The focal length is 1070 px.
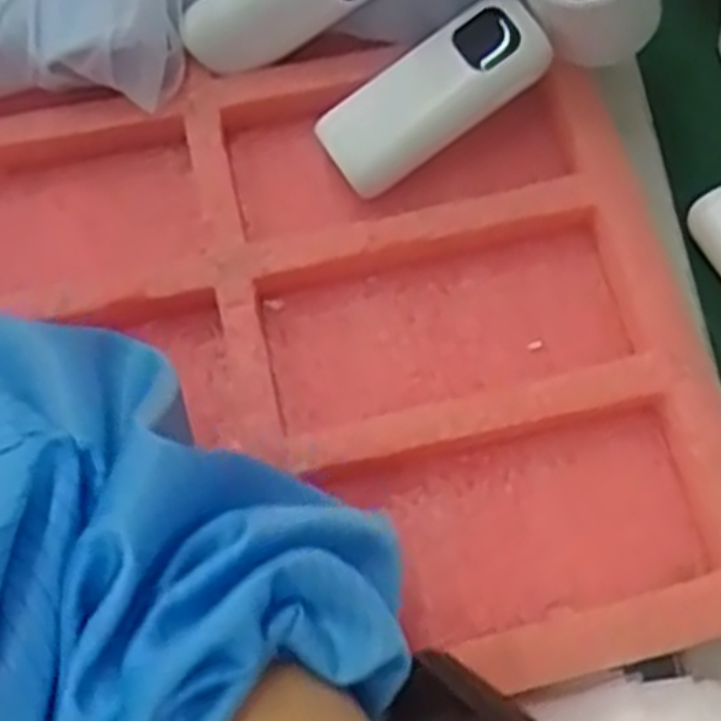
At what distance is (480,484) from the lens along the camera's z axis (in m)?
0.401

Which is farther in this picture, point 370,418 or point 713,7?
point 713,7

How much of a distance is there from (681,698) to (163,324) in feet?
0.773

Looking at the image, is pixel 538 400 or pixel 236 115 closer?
pixel 538 400

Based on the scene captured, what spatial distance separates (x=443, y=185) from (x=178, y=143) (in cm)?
11.6

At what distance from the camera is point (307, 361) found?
424 millimetres

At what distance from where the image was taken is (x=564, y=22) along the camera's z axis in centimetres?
42.3

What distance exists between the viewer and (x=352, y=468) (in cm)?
38.7

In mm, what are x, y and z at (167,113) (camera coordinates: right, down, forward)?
(-80, -103, 447)

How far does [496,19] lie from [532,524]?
0.671ft

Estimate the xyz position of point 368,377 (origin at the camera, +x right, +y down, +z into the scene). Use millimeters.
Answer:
(3, 6, 410)

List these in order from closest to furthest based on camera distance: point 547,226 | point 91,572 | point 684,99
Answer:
point 91,572 < point 547,226 < point 684,99

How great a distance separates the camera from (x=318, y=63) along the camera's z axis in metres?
0.460

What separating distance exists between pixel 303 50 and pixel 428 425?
178 mm

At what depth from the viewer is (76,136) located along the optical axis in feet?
1.474

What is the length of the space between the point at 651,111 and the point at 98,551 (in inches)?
12.45

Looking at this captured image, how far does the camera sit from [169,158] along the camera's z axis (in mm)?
458

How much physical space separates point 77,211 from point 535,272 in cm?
19.4

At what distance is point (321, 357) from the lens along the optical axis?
16.67 inches

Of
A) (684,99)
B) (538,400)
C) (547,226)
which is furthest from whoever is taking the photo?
(684,99)

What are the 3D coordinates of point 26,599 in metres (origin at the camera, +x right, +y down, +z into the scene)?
(-0.081, 0.058, 0.268)

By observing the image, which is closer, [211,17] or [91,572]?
[91,572]

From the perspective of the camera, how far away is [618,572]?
0.380 m
